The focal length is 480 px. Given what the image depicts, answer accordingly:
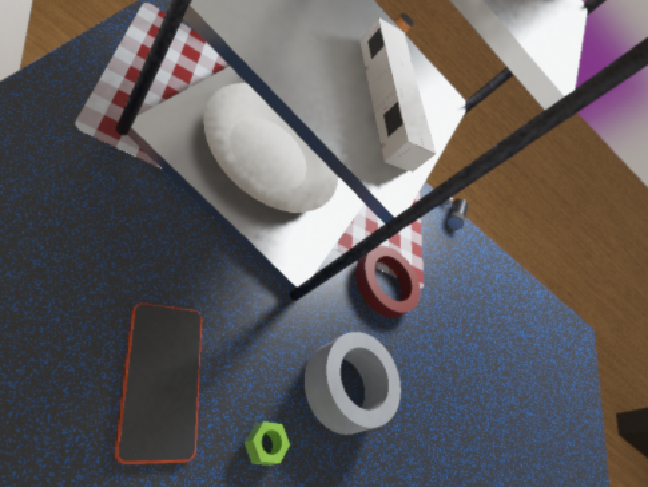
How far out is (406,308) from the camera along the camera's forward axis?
0.715 meters

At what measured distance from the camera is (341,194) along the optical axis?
0.756m

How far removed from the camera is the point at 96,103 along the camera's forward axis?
590 mm

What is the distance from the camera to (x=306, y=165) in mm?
733

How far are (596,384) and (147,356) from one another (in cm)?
91.5

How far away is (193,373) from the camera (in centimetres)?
50.3

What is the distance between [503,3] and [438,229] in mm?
563

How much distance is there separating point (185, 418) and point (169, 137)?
341 millimetres

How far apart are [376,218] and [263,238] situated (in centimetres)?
24.9

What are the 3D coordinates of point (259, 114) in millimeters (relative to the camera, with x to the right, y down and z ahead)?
(-97, -195, 720)

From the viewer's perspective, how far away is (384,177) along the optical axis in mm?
509

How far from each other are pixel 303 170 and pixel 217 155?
0.506 feet

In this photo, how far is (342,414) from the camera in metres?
0.542

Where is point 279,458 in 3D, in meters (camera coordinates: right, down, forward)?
(-0.046, 0.225, 0.504)

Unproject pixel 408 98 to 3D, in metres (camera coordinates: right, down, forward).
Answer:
(0.095, -0.164, 0.537)

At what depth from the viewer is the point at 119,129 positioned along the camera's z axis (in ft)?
1.912

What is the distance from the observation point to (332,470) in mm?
555
